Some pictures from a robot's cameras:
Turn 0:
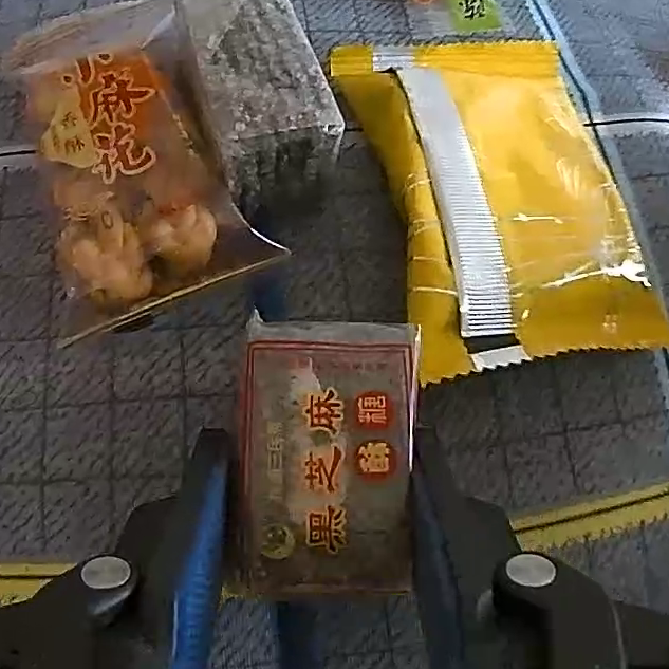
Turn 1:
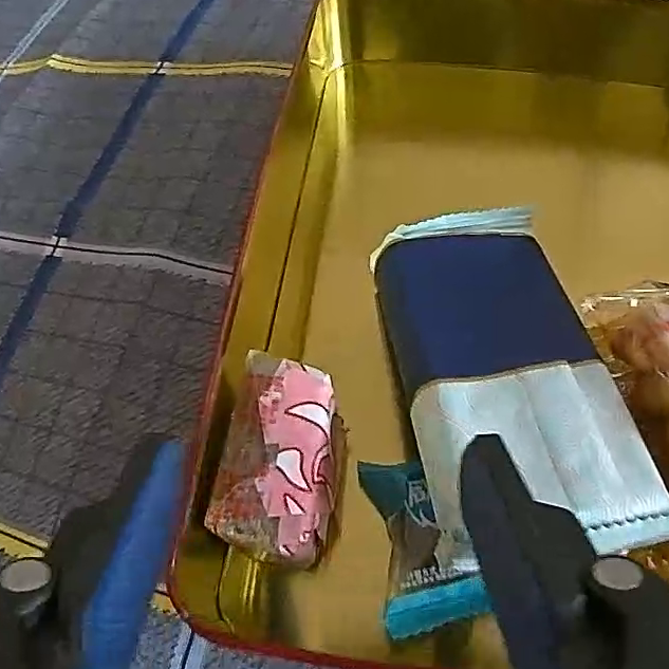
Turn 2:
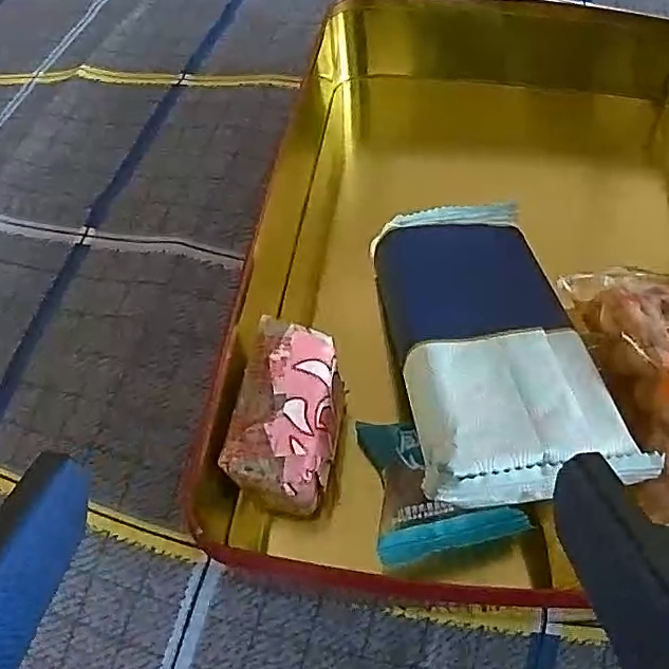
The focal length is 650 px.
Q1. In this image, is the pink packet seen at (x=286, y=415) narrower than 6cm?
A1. Yep.

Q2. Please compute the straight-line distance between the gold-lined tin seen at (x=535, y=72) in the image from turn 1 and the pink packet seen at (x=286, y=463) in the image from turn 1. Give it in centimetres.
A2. Somewhere around 20.1cm.

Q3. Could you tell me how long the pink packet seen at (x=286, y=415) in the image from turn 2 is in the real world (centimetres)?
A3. My estimate is 5.3cm.

